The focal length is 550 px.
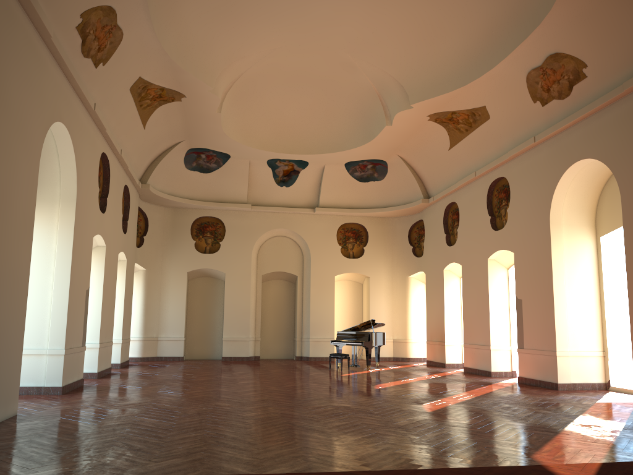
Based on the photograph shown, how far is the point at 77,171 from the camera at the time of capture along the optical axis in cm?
1014

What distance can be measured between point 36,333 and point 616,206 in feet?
37.9

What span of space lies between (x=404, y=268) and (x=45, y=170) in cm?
1322

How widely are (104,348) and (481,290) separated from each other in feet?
31.9

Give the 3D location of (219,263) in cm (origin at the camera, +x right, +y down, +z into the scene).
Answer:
(-342, 73, 1937)

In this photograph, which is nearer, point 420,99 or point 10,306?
point 10,306

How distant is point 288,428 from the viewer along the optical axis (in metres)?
6.78

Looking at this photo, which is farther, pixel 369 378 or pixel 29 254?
pixel 369 378

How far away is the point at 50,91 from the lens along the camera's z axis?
27.6ft

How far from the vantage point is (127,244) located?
15733 mm

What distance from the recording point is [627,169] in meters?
9.54

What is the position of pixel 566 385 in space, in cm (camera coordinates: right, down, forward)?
(514, 293, 1126)

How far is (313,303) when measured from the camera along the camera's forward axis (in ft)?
64.8

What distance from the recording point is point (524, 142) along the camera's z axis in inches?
494

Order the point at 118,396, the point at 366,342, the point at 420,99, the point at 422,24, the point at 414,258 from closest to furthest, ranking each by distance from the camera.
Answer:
the point at 118,396 → the point at 422,24 → the point at 420,99 → the point at 366,342 → the point at 414,258

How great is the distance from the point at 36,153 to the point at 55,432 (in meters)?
3.95

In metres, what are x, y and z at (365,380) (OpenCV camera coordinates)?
(1.14, 3.22, 12.88)

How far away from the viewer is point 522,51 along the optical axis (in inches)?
434

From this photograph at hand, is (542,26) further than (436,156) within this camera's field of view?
No

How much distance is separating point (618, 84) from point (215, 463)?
9255 millimetres

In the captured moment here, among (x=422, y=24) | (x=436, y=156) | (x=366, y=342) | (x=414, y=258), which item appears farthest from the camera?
(x=414, y=258)

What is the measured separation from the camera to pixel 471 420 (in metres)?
7.48

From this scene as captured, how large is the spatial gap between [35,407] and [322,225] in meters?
13.2
